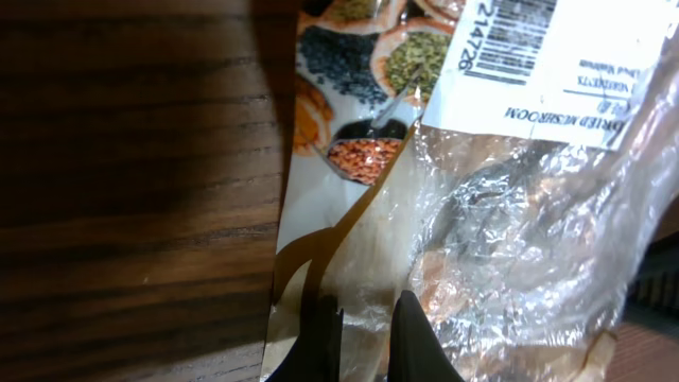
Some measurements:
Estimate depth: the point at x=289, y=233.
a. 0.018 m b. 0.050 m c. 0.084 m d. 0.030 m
c
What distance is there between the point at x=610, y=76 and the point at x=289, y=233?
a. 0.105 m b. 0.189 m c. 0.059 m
a
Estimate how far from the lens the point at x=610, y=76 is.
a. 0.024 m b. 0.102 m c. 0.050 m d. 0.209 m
b
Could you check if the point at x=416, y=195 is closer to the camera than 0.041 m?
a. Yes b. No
b
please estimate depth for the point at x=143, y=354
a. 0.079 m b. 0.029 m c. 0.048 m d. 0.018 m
a
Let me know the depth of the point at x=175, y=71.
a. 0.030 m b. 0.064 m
b
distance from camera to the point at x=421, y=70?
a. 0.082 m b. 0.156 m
a
